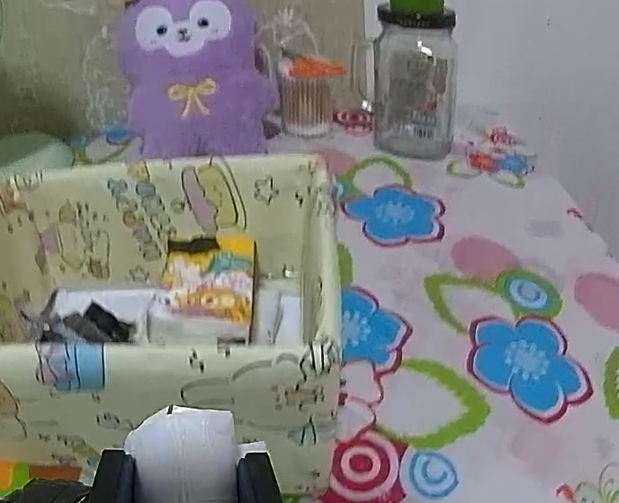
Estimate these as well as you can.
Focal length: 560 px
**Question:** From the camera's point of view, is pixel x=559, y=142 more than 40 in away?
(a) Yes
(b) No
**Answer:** b

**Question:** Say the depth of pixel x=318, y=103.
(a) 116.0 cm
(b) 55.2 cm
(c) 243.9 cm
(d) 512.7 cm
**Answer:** b

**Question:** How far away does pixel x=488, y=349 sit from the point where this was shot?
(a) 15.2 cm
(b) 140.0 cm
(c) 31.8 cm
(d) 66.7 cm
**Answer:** c

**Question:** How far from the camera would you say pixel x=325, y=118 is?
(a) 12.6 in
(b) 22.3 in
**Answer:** b

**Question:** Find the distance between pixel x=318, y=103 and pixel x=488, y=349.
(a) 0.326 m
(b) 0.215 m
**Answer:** a

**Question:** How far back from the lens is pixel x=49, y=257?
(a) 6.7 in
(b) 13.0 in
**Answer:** b

